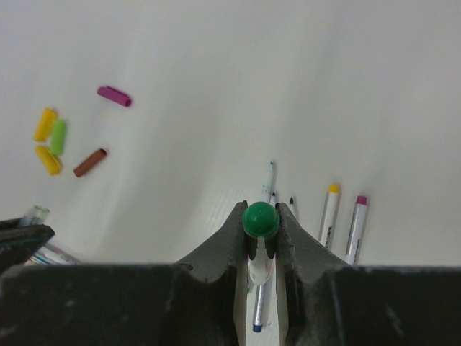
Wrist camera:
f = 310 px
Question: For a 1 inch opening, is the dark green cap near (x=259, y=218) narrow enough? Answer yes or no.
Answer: yes

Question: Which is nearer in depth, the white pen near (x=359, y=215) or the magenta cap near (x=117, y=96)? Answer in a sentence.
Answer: That's the white pen.

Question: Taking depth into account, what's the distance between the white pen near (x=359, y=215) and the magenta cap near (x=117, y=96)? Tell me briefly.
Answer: Close to 11.4 inches.

